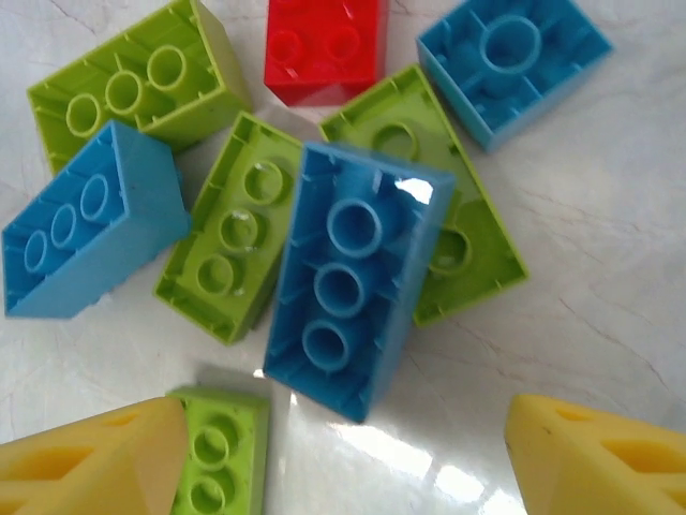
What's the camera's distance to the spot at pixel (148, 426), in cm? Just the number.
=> 8
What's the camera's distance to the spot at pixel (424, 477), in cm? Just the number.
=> 13
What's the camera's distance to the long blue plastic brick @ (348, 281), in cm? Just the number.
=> 11
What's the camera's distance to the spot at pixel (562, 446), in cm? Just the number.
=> 7
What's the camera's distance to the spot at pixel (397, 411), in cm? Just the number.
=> 13
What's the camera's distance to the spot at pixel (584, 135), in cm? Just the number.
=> 11
